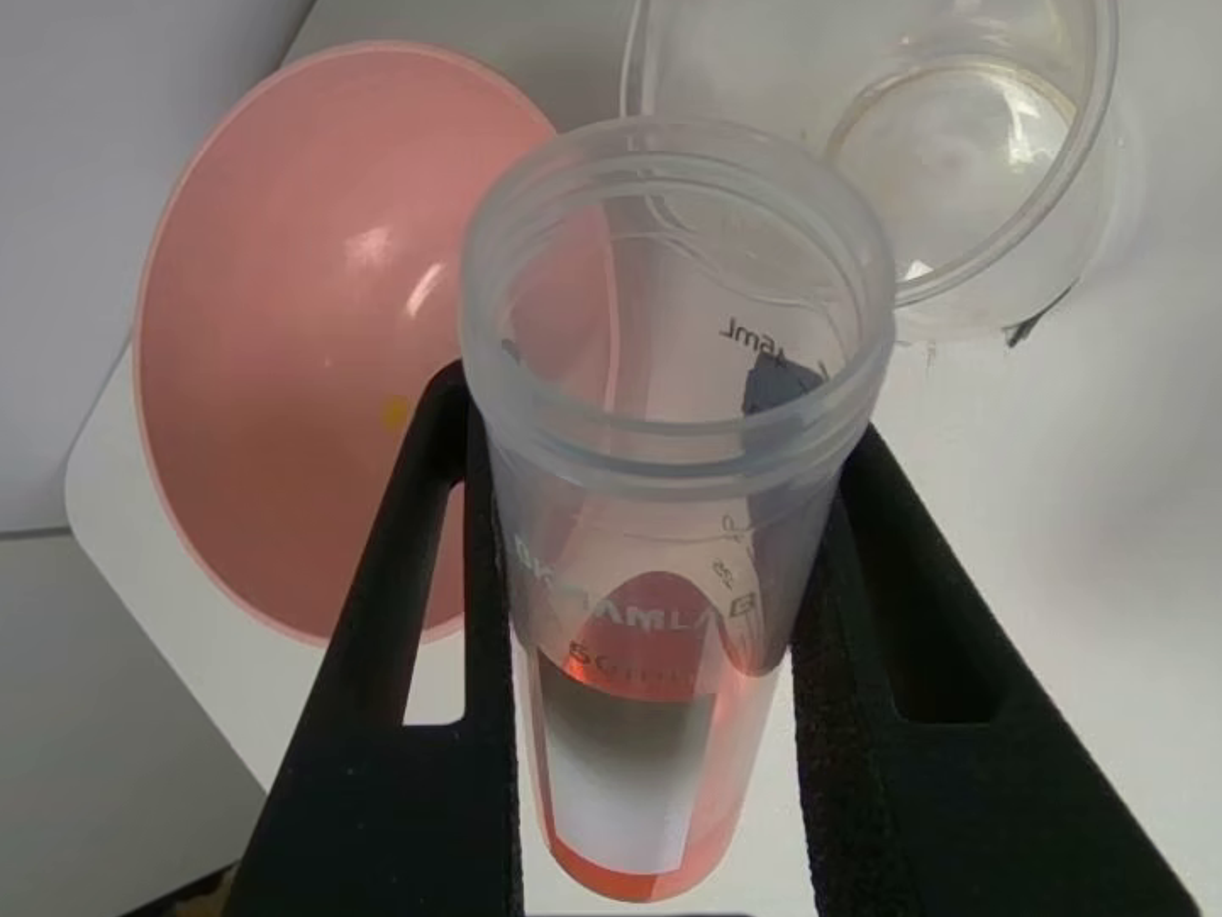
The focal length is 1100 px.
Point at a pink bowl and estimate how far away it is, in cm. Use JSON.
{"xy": [295, 322], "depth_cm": 32.9}
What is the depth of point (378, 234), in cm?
32.7
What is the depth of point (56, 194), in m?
0.347
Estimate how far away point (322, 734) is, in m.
0.078
